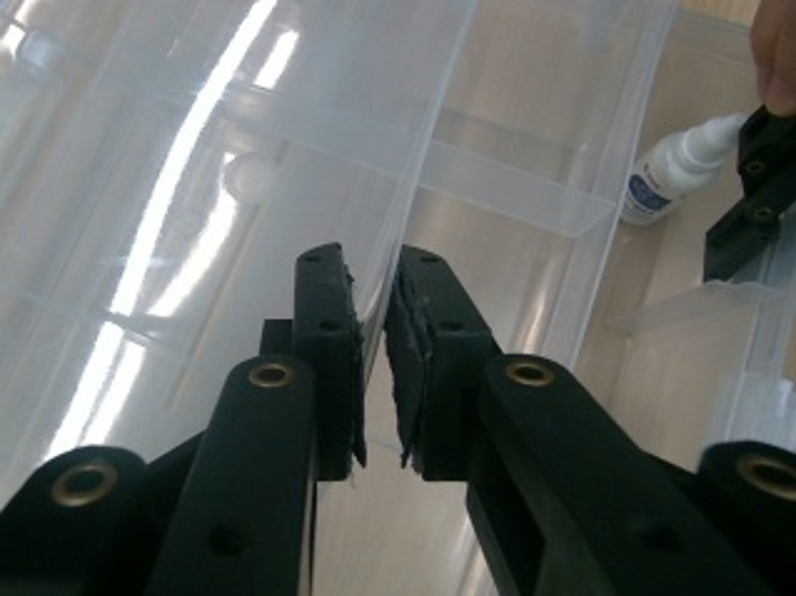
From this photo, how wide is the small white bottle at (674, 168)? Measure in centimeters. 2.7
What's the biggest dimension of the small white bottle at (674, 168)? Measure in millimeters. 74
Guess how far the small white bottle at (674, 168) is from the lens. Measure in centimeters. 24.7
